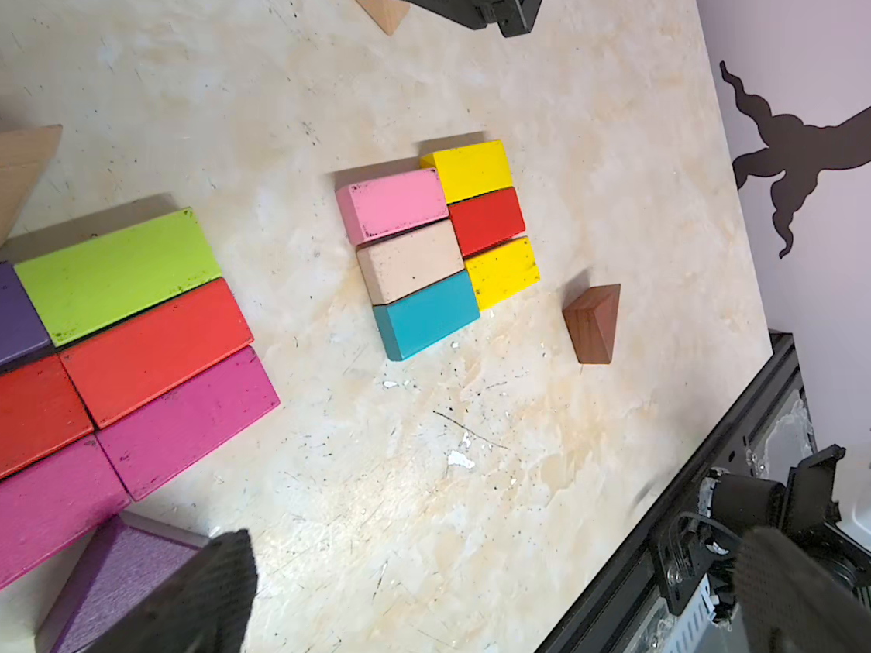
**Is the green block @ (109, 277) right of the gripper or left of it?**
Easy: left.

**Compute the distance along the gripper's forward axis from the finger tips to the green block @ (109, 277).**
Around 10.8 centimeters forward.

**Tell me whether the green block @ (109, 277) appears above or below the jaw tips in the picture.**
The green block @ (109, 277) appears above the jaw tips in the picture.

